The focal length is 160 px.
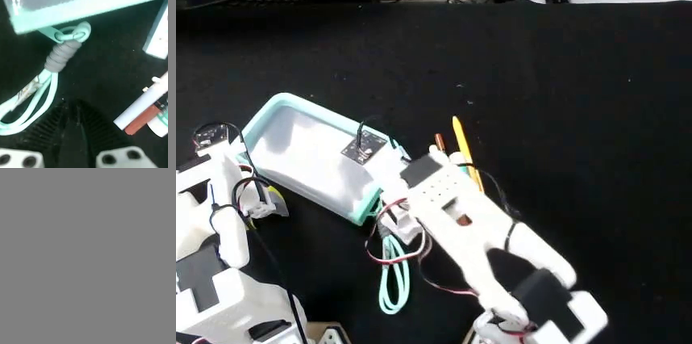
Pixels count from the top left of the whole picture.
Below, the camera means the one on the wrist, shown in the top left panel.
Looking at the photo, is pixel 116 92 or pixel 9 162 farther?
pixel 116 92

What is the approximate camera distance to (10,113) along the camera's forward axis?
166 mm

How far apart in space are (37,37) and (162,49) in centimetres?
9.8

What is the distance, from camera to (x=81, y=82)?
0.488 feet

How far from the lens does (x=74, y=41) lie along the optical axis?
12.0 cm

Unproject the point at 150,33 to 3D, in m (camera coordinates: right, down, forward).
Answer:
(0.051, -0.039, 0.122)

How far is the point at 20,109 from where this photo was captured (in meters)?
0.16

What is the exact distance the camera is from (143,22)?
12.4cm

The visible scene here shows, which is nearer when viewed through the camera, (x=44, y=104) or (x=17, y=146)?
(x=17, y=146)

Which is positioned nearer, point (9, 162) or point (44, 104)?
point (9, 162)

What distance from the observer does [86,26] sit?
0.381 feet

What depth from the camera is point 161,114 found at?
14.6 cm

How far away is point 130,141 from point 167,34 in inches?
3.10

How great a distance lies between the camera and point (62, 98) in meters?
0.16

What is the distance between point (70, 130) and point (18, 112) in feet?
0.19

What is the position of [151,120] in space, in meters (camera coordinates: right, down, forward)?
(0.064, 0.034, 0.152)

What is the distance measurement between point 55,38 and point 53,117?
60 millimetres

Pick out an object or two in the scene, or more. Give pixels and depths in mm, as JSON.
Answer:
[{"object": "grey sleeve", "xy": [62, 56], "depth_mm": 126}, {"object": "white-and-mint stick", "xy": [167, 29], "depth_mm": 112}, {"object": "white pen", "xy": [159, 87], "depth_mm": 138}]
